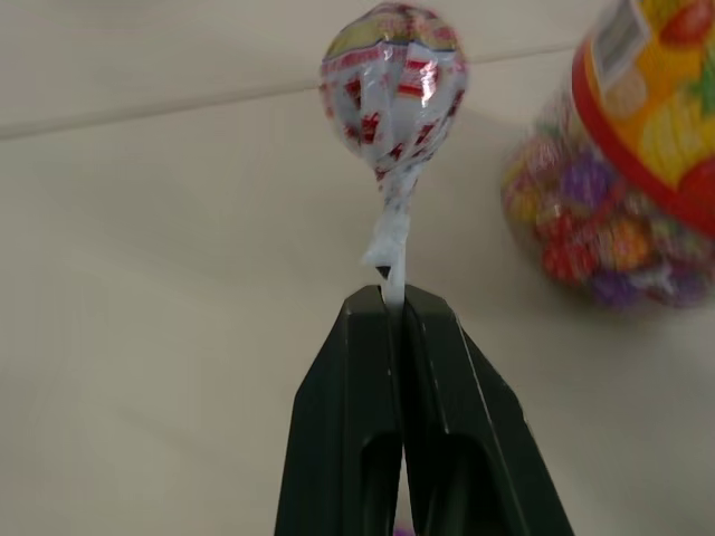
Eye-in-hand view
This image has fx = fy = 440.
lens-to-pixel column 603, row 31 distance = 158 millimetres
lens-to-pink-silver lollipop at column 393, row 77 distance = 92 millimetres
lens-to-pixel column 702, row 275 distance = 175 millimetres
lens-to-pixel column 553, row 222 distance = 202 millimetres
lens-to-pixel column 521, row 214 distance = 216 millimetres
lens-to-pixel column 396, row 104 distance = 92 millimetres
pixel column 396, row 324 range from camera = 83 millimetres
